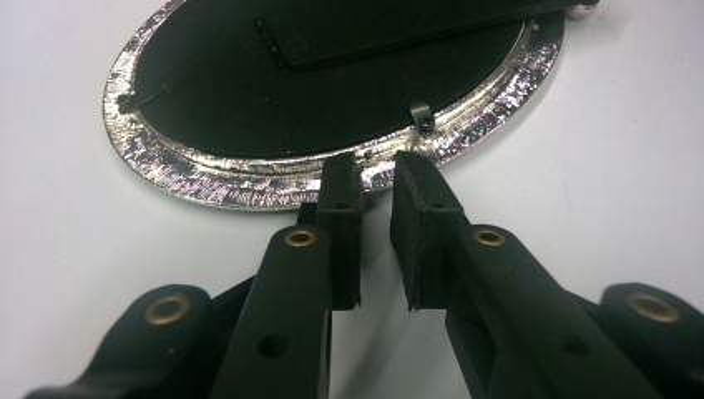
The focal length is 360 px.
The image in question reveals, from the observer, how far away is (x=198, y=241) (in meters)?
0.109

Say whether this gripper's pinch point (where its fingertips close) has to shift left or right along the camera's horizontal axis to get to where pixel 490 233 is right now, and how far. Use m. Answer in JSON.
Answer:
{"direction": "right", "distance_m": 0.023}

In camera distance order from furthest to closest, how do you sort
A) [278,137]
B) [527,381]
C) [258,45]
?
[258,45], [278,137], [527,381]

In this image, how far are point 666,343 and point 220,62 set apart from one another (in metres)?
0.139

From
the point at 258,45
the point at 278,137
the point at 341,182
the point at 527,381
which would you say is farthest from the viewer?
the point at 258,45

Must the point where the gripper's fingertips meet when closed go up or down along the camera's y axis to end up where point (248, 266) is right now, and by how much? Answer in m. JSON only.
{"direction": "down", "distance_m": 0.024}

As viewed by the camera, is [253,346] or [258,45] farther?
[258,45]

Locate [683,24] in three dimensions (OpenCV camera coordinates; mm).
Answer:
(135, -72, 147)

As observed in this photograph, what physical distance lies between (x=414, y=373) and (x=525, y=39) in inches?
4.49

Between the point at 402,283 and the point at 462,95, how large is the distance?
6.0 centimetres

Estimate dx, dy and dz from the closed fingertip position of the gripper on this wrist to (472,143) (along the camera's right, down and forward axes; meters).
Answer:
(0.031, -0.012, 0.000)

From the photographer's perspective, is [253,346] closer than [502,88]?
Yes

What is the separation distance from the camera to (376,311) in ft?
0.327

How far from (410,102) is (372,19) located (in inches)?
1.76

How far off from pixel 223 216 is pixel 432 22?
0.322 feet

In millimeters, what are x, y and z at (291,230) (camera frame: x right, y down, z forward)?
(-13, 6, 74)

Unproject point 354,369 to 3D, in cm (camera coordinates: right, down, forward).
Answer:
(0.1, 4.4, 9.3)

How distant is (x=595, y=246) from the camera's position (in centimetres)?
10.7

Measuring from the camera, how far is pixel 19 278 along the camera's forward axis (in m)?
0.105

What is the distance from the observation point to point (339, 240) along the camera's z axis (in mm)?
77

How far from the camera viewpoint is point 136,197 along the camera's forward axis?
116 millimetres

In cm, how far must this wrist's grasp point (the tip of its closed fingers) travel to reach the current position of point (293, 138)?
2.6

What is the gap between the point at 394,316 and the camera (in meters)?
0.099

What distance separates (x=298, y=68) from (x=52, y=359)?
0.110 metres

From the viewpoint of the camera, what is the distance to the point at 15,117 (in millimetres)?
131

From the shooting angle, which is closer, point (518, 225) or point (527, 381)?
point (527, 381)

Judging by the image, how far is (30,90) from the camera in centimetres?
13.6
